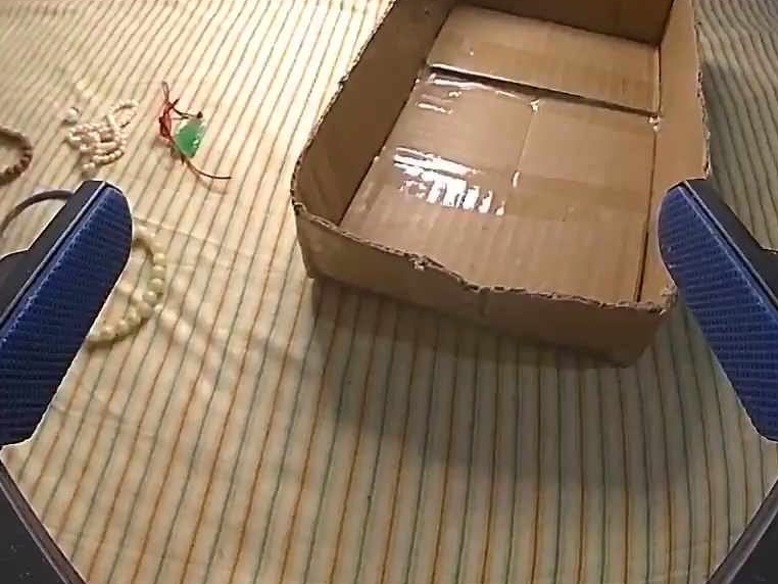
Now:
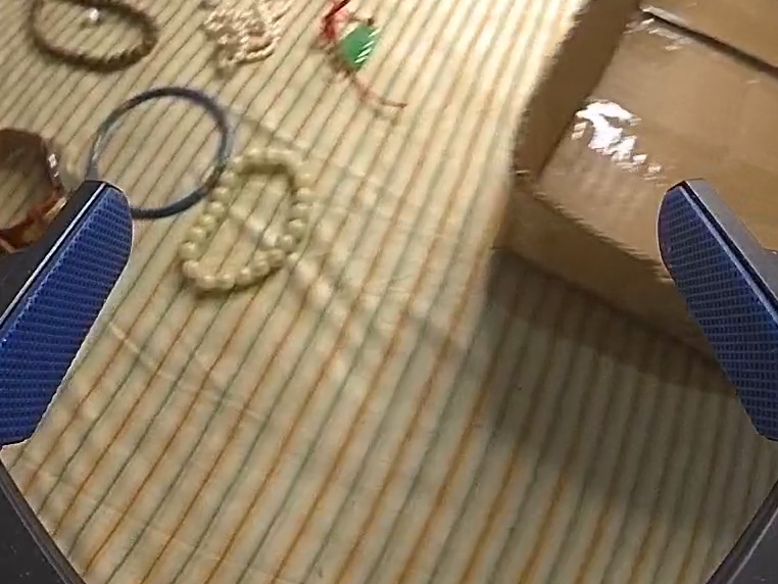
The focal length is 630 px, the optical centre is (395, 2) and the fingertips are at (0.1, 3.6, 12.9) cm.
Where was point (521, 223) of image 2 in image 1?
[321, 252]
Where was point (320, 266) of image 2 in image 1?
[179, 312]
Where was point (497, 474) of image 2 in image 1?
[346, 454]
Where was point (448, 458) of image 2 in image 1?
[304, 447]
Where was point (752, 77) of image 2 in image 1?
[536, 102]
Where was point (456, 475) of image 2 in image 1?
[313, 459]
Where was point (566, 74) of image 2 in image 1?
[341, 129]
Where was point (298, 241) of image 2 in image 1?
[160, 295]
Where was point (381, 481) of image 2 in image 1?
[253, 472]
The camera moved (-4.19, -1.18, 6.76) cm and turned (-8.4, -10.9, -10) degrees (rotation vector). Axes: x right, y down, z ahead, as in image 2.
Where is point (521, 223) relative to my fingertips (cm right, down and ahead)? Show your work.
Same point in image 1: (321, 252)
Lens distortion: too large to triangulate
Depth ≈ 20.0 cm
Right of the camera ≈ 4.2 cm
Down from the camera ≈ 7.4 cm
Offset = (right, down, depth) − fingertips = (4.2, 7.4, 20.0) − (0.1, 3.6, 12.9) = (4.1, 3.8, 7.1) cm
Would closing now pinch that exact spot? no
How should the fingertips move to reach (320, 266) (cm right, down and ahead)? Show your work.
Same point in image 1: (179, 312)
Lens distortion: too large to triangulate
Depth ≈ 23.1 cm
Right of the camera ≈ -3.0 cm
Down from the camera ≈ 10.4 cm
Offset = (right, down, depth) − fingertips = (-3.0, 10.4, 23.1) − (0.1, 3.6, 12.9) = (-3.1, 6.8, 10.2) cm
Would closing now pinch that exact spot? no
